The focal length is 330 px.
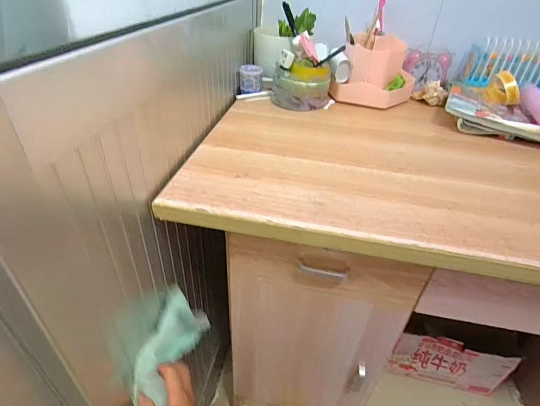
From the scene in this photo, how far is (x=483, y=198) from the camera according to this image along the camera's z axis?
1.456 feet

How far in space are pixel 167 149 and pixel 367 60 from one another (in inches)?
18.53

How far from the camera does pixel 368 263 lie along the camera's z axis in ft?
1.448

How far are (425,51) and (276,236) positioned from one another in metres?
0.651

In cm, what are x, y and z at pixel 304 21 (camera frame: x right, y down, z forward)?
(7.6, -39.5, 72.0)

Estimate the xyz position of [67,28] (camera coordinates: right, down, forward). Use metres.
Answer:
(-0.158, -0.136, 0.258)

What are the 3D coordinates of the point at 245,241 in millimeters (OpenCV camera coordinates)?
(-34, 54, 460)

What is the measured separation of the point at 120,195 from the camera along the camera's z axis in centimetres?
34.6

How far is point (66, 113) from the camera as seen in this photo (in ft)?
1.056

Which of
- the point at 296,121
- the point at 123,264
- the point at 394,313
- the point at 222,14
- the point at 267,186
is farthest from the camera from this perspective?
the point at 222,14

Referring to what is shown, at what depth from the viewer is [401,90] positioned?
0.698 m

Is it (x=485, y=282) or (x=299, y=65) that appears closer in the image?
(x=485, y=282)

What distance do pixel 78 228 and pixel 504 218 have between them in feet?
1.558

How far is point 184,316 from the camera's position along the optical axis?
1.582ft

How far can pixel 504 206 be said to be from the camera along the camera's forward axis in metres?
0.429

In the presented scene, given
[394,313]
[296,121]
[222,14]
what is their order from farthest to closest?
[222,14] → [296,121] → [394,313]

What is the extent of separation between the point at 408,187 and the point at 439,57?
461 mm

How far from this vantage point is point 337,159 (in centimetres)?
52.2

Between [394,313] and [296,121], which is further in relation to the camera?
[296,121]

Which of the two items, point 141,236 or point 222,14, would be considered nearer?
point 141,236

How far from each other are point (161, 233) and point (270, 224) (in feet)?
0.557

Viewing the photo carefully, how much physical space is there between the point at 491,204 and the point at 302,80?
39.0cm

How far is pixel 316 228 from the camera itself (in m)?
0.381
